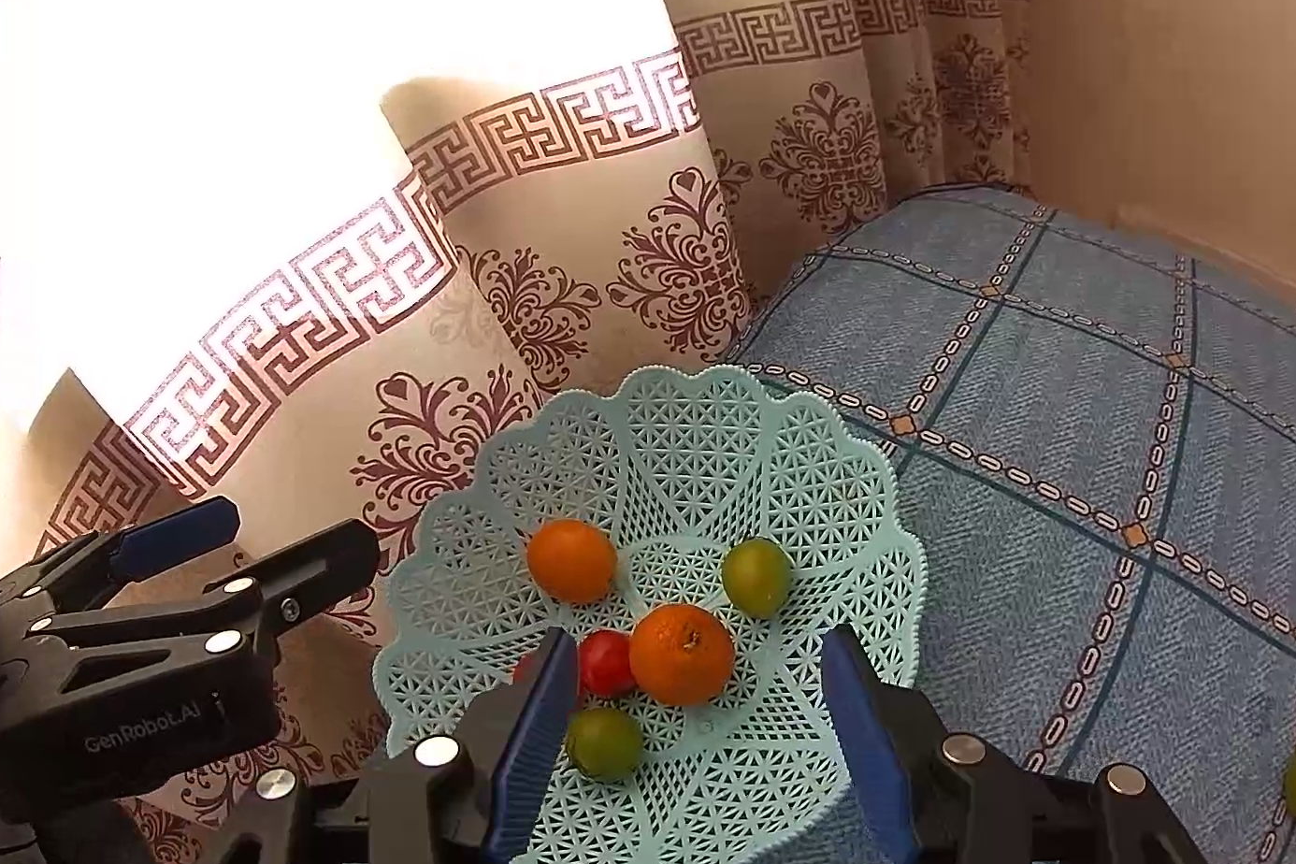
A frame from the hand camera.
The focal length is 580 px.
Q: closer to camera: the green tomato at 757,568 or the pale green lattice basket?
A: green tomato
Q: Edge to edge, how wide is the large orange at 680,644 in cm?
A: 3.8
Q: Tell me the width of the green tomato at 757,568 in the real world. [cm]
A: 2.9
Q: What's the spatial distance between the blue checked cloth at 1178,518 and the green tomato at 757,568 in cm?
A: 20.0
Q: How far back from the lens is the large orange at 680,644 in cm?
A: 20.0
